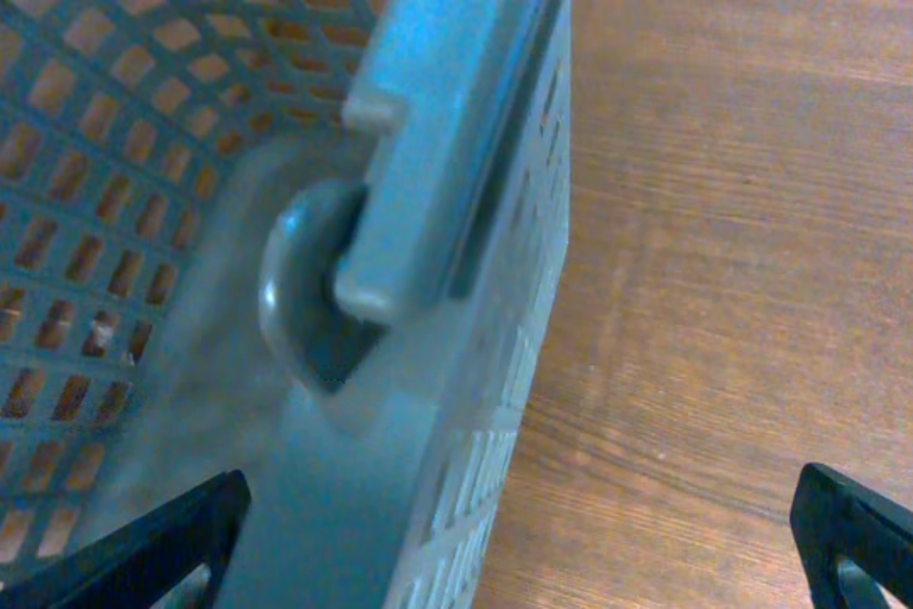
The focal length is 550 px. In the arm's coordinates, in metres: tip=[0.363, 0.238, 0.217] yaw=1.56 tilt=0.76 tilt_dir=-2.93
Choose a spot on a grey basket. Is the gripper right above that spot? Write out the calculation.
Grey basket: at (185, 112)
Spot straight below the gripper: (608, 475)
Offset right in the image ≈ -0.242 m
Offset up in the image ≈ 0.207 m
Image right, in the arm's axes = (cos(yaw), sin(yaw)) = (cos(1.56), sin(1.56)) = (0.011, 1.000)
Image up, in the arm's axes = (-sin(yaw), cos(yaw)) = (-1.000, 0.011)
Move = offset right · image right + offset up · image up = -0.242 · (0.011, 1.000) + 0.207 · (-1.000, 0.011) = (-0.210, -0.240) m
New position = tip + move = (0.363, 0.238) + (-0.210, -0.240) = (0.153, -0.002) m
Distance to move = √((-0.210)² + (-0.240)²) = 0.319 m
Lined up (within 0.02 m)? 0.319 ≥ 0.02, so no
